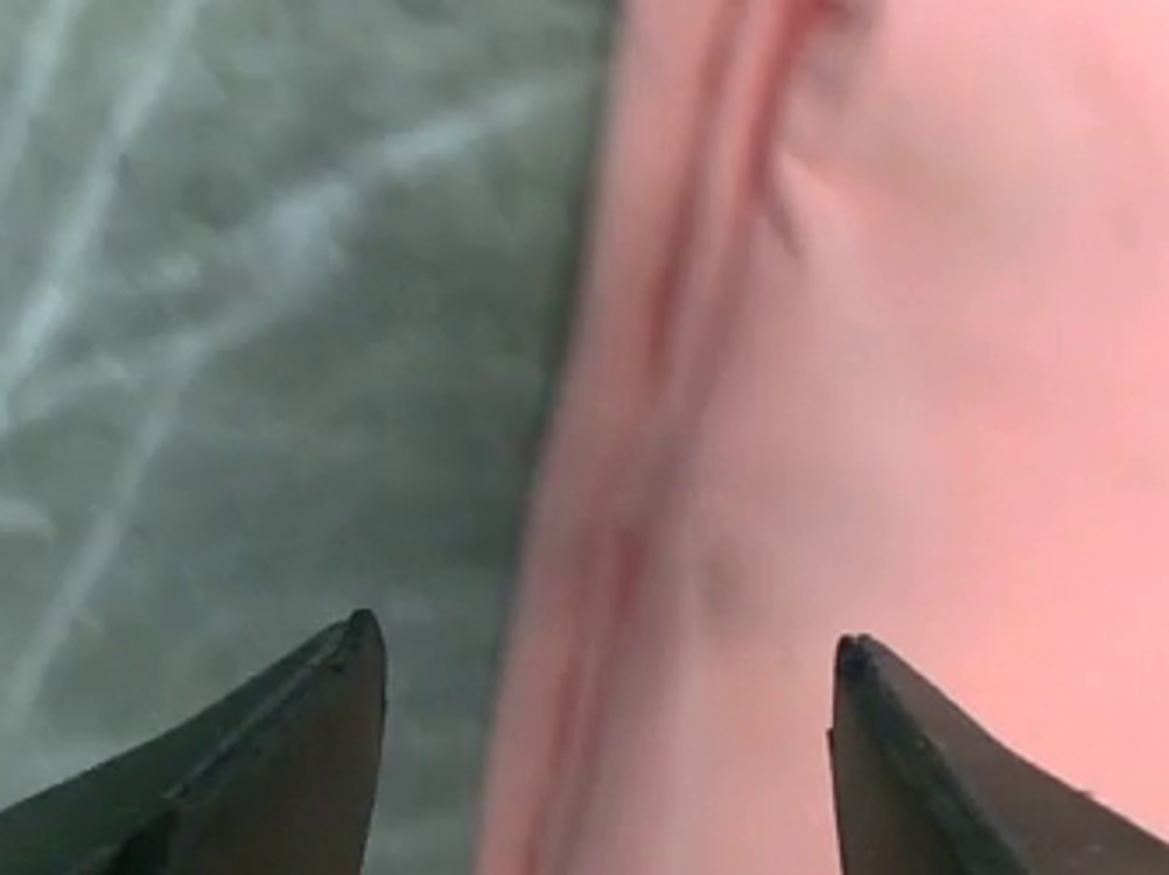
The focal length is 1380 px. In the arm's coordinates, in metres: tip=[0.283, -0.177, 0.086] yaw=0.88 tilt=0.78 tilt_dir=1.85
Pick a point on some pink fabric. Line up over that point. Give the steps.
Pink fabric: pixel (1111, 313)
Going straight down, the gripper lands at: (393, 501)
Error right in the picture ≈ 0.111 m
Error up in the picture ≈ 0.027 m
Picture right, in the arm's axes = (cos(yaw), sin(yaw)) = (cos(0.88), sin(0.88)) = (0.637, 0.771)
Picture up, in the arm's axes = (-sin(yaw), cos(yaw)) = (-0.771, 0.637)
Move = error right × picture right + error up × picture up = 0.111 × (0.637, 0.771) + 0.027 × (-0.771, 0.637) = (0.050, 0.103) m
Goal = tip + move = (0.283, -0.177) + (0.050, 0.103) = (0.333, -0.074) m
Length of the move = √(0.050² + 0.103²) = 0.114 m
Lined up before moving (within 0.02 m)? 0.114 ≥ 0.02, so no
